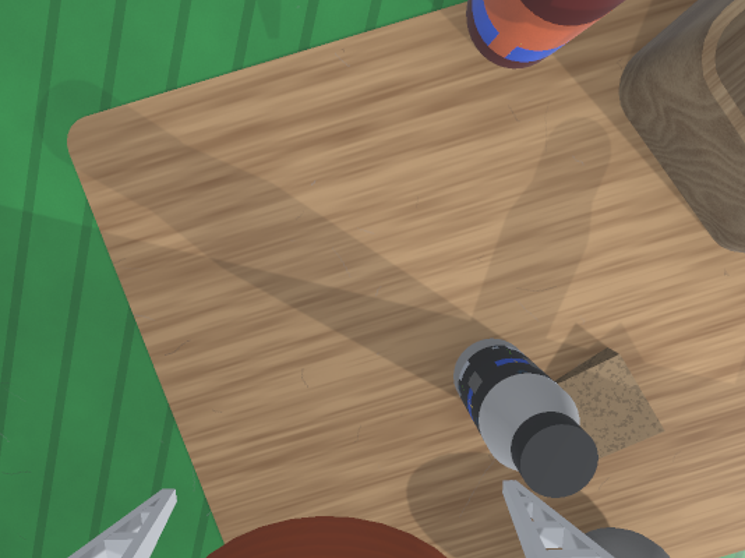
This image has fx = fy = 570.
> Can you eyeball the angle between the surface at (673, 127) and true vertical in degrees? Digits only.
0
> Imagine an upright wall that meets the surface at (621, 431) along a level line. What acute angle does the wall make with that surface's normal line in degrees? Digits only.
16
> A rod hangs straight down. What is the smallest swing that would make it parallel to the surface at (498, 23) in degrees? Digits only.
0
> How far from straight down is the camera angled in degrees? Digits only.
8
